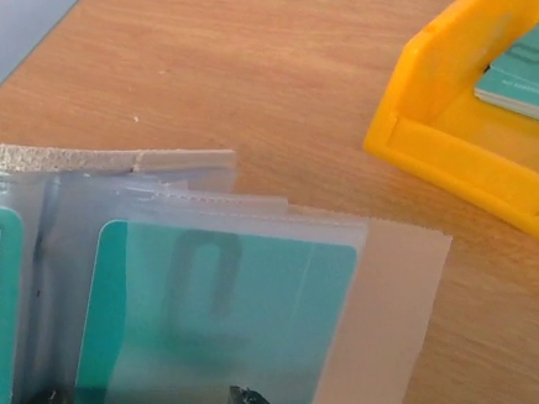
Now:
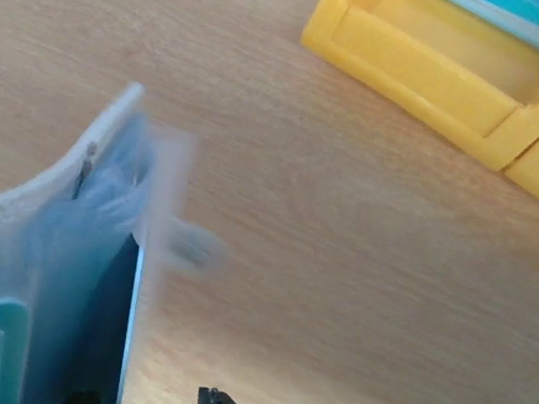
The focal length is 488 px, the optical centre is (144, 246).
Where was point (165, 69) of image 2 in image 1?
[254, 178]
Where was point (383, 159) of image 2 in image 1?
[450, 242]
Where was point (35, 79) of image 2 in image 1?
hidden
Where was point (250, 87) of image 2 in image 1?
[325, 188]
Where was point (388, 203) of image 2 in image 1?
[456, 280]
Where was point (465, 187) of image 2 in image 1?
[536, 265]
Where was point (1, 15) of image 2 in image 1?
[131, 145]
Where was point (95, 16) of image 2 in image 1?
[201, 142]
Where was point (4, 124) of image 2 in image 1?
hidden
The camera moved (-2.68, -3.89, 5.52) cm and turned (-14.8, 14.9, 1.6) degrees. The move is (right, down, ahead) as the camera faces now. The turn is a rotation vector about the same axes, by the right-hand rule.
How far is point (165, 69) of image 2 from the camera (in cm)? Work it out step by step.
Same point in image 1: (254, 178)
Lens distortion: small
Without the rotation = (254, 178) rotated by (14.8, -14.9, -1.6) degrees = (124, 43)
Shift in x = 124 - 165 = -41 px
Pixels from centre = 124 - 144 = -20 px
Depth = (focal length · move right - pixels from centre · move ahead) / shift = (488 · (-2.68) - (-20) · 5.52) / (-41) = (-1307.84 - (-110.4)) / (-41) = -1197.44 / (-41) = 29.2 cm
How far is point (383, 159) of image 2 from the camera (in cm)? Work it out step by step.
Same point in image 1: (450, 242)
Lens distortion: small
Without the rotation = (450, 242) rotated by (14.8, -14.9, -1.6) degrees = (300, 114)
Shift in x = 300 - 383 = -83 px
Pixels from centre = 300 - 144 = 156 px
Depth = (focal length · move right - pixels from centre · move ahead) / shift = (488 · (-2.68) - 156 · 5.52) / (-83) = (-1307.84 - 861.12) / (-83) = -2168.96 / (-83) = 26.1 cm
